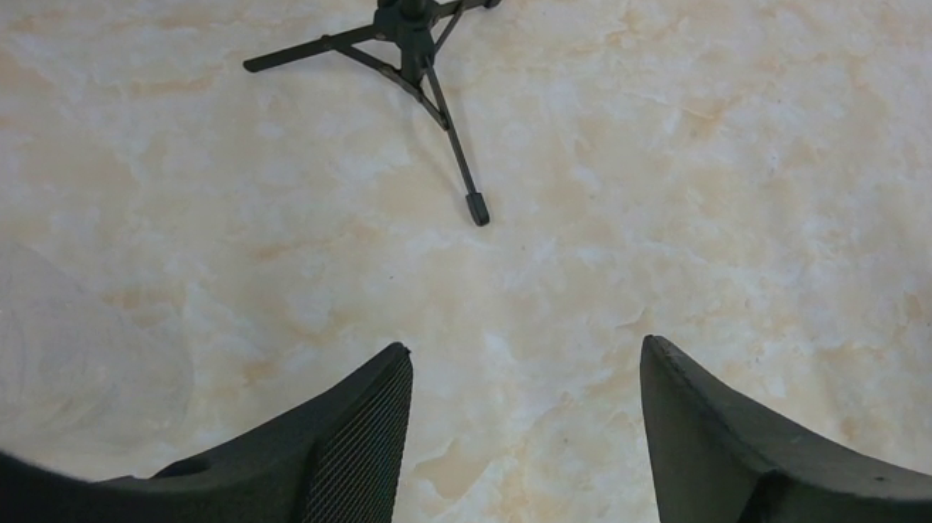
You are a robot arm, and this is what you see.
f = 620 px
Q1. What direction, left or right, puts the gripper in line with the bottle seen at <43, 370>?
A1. Left, no doubt.

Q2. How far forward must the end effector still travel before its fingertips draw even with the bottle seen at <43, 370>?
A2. Around 23mm to go.

